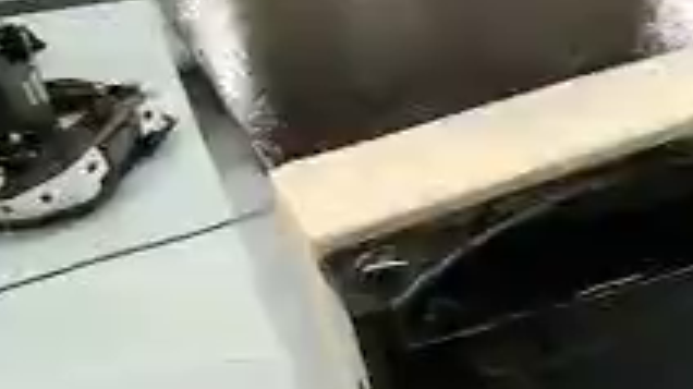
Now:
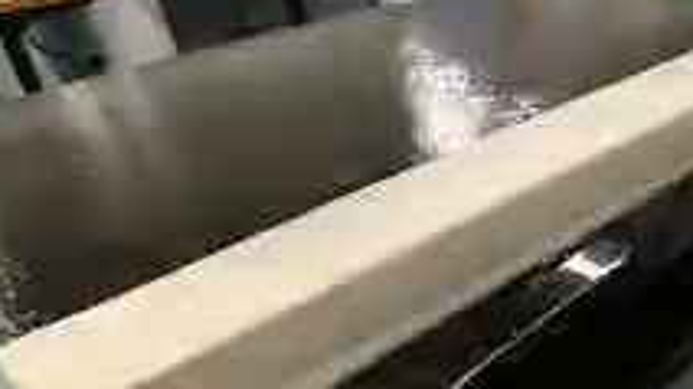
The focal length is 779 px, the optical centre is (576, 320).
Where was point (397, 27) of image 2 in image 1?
out of view
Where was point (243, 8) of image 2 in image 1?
out of view
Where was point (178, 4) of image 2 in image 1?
out of view
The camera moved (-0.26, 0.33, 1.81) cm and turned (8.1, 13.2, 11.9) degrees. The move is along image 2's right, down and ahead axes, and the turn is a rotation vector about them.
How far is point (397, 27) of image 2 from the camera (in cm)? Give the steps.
In image 1: out of view, so can't triangulate
Depth: about 47.7 cm
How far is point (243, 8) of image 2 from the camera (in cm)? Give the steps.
In image 1: out of view, so can't triangulate
Depth: about 281.9 cm
